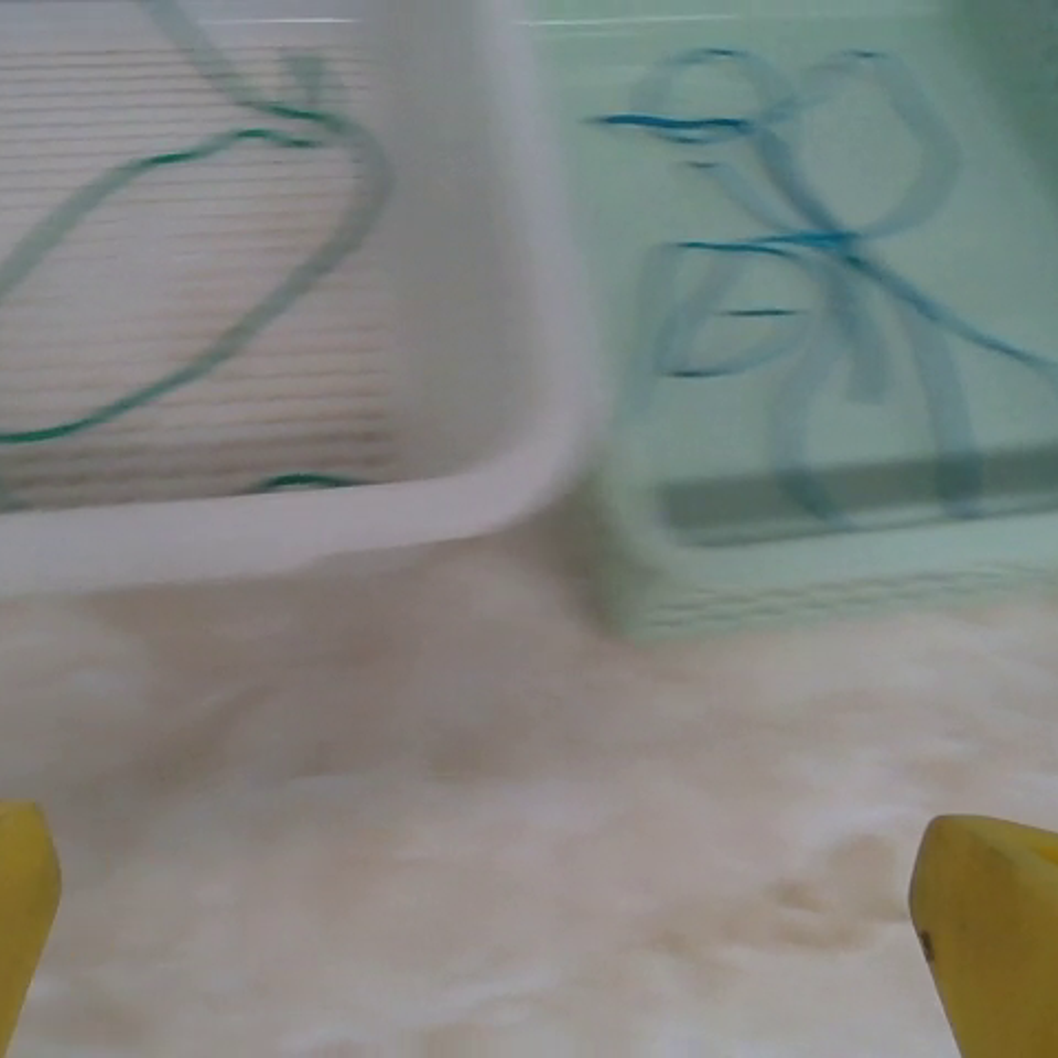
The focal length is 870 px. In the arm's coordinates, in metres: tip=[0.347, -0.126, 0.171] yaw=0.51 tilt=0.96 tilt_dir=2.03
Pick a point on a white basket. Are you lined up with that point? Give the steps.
White basket: pixel (428, 375)
Spot straight below the gripper: (438, 946)
Error right in the picture ≈ -0.010 m
Error up in the picture ≈ 0.173 m
Picture right, in the arm's axes = (cos(yaw), sin(yaw)) = (cos(0.51), sin(0.51)) = (0.873, 0.488)
Picture up, in the arm's axes = (-sin(yaw), cos(yaw)) = (-0.488, 0.873)
Move = error right · picture right + error up · picture up = -0.010 · (0.873, 0.488) + 0.173 · (-0.488, 0.873) = (-0.093, 0.146) m
Target = tip + move = (0.347, -0.126) + (-0.093, 0.146) = (0.254, 0.020) m
Distance to move = √((-0.093)² + 0.146²) = 0.173 m
Lined up (within 0.02 m)? 0.173 ≥ 0.02, so no
